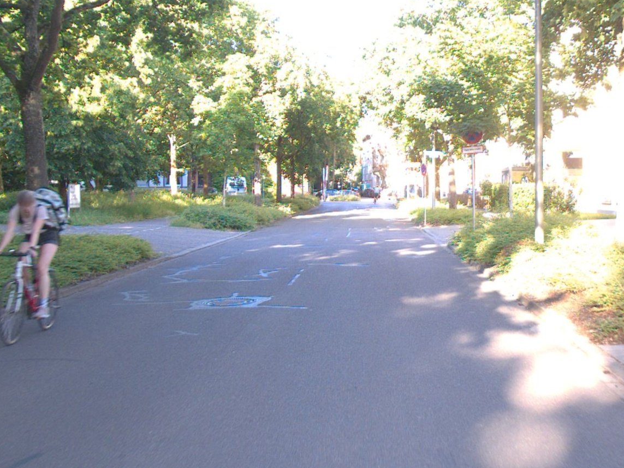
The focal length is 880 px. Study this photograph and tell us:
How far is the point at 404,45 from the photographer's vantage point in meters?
37.6

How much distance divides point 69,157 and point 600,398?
31438mm

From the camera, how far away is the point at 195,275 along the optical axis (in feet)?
56.7

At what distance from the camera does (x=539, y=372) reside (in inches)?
298

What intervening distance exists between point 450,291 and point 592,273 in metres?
2.96

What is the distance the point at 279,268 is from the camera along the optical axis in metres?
17.7

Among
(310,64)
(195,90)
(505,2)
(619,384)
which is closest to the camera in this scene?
(619,384)

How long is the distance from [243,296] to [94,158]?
24343 millimetres

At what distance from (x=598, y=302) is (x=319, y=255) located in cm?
1130

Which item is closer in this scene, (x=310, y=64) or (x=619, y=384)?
(x=619, y=384)

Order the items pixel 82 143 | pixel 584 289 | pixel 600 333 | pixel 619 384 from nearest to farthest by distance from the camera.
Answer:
1. pixel 619 384
2. pixel 600 333
3. pixel 584 289
4. pixel 82 143

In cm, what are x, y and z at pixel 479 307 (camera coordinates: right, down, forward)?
(224, 94, 1177)

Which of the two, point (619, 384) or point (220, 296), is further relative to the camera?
point (220, 296)

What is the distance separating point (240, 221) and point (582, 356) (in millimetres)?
28007

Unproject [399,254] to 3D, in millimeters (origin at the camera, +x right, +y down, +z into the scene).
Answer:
(2092, 464, 21125)

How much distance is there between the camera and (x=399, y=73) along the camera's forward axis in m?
36.6

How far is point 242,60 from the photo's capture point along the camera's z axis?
158ft

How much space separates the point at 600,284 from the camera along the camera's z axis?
11.0 meters

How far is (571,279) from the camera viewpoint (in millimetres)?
11591

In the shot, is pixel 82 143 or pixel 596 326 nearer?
pixel 596 326

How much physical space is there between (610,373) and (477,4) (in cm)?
3237

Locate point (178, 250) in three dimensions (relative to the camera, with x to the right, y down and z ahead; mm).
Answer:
(-3553, 408, 24028)

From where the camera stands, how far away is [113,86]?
36.4 m
